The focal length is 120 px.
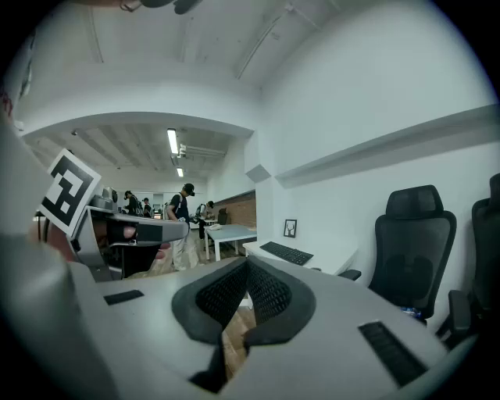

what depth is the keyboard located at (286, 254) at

72.4cm.

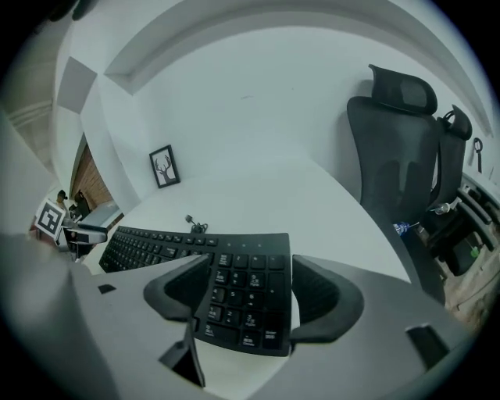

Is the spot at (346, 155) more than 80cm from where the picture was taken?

No.

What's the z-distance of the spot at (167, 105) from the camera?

39.1cm.

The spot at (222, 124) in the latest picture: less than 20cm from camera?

No.

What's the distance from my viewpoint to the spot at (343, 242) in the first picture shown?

77.5cm.

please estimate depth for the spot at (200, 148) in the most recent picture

49.0cm.

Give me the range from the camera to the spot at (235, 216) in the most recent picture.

24.1cm.

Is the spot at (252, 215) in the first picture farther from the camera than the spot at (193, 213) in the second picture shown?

Yes.

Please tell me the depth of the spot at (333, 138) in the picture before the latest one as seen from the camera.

72.7cm.

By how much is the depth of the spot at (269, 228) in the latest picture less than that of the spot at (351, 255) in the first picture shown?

38.9cm.

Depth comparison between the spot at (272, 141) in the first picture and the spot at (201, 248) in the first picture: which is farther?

The spot at (201, 248) in the first picture.

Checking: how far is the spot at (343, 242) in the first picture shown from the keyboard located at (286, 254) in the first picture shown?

52.0cm.

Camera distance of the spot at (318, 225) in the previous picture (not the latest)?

100.8cm.

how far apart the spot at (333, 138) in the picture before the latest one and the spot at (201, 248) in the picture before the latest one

358.4cm.

